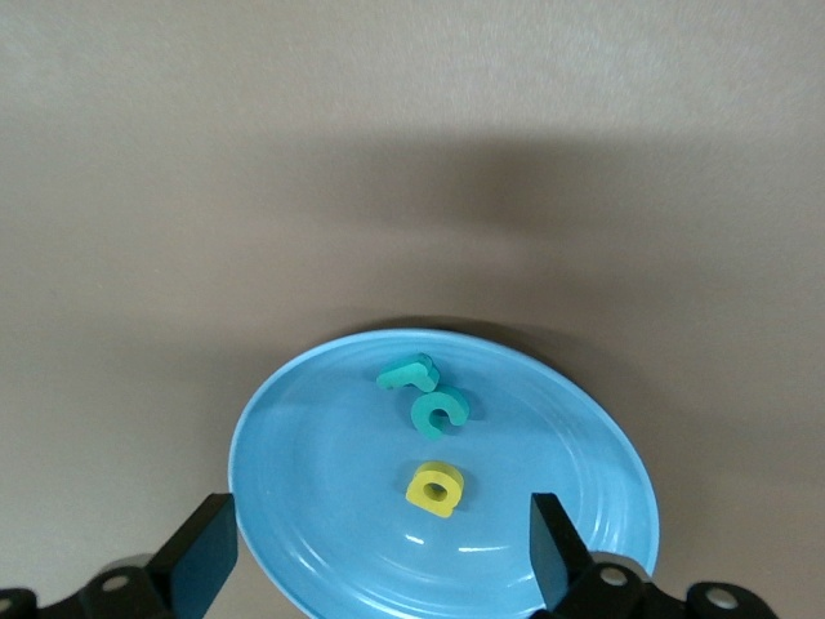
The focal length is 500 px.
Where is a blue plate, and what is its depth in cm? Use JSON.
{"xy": [335, 516], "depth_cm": 26.0}
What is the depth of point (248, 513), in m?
0.247
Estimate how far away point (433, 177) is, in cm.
19.5
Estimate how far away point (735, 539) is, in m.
0.227
